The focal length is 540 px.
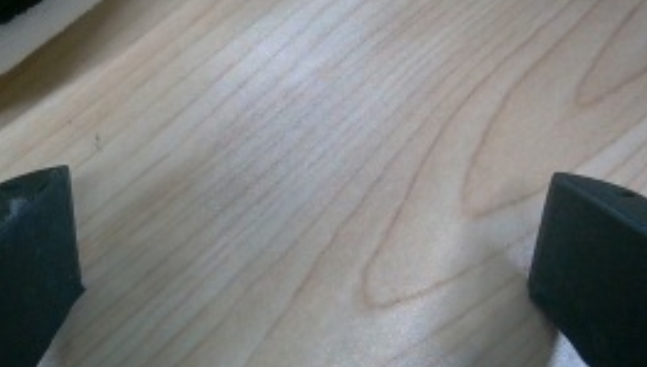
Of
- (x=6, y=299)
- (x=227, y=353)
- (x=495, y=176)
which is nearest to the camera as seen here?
(x=6, y=299)

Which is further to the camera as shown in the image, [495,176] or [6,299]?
[495,176]

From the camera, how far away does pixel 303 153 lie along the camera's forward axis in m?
0.11

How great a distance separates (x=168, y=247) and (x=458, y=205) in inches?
2.27

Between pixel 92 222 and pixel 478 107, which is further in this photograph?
pixel 478 107

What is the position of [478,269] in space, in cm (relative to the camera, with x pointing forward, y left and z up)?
(10.5, -2.9, -1.6)

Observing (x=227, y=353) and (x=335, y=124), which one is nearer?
(x=227, y=353)

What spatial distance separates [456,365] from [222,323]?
4.2 centimetres

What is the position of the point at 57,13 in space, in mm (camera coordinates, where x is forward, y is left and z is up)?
(91, 48, 31)

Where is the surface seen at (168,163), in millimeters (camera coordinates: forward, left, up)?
(107, 32, 4)

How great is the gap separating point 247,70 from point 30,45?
0.04 m

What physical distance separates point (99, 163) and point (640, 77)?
0.399 feet

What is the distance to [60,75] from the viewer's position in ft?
0.37

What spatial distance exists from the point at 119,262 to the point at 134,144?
2.6 cm

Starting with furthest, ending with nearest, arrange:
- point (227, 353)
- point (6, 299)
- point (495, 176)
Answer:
point (495, 176), point (227, 353), point (6, 299)

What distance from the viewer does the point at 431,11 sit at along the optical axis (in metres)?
0.13

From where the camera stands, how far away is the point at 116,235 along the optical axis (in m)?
0.10

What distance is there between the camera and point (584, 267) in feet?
0.27

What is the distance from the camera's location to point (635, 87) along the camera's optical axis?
0.13m

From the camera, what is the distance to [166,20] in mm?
123

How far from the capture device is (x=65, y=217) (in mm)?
82

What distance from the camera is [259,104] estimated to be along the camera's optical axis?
0.379 feet

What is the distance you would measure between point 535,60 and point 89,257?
107 millimetres
